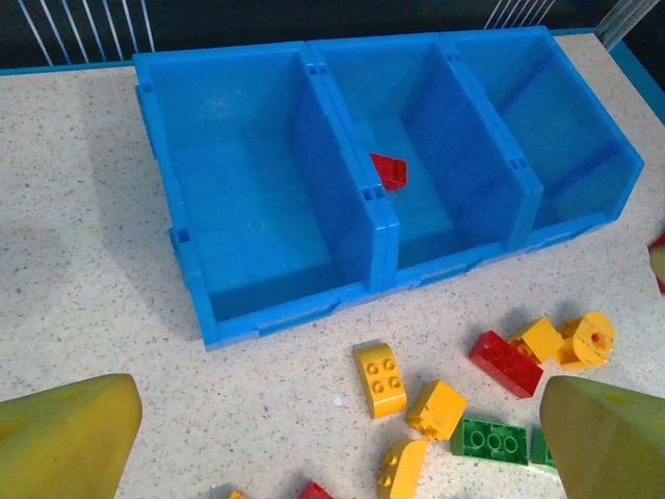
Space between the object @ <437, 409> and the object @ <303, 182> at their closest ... 8.1 cm
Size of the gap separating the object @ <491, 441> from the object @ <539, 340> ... 6.3 cm
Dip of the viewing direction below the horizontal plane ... 63 deg
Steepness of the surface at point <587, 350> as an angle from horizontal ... 2 deg
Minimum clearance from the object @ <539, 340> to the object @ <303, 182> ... 6.6 cm
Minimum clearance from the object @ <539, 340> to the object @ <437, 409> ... 8.7 cm
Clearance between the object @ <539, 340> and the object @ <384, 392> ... 12.5 cm
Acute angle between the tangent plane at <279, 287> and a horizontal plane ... 1 deg
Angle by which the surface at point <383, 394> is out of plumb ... 81 deg
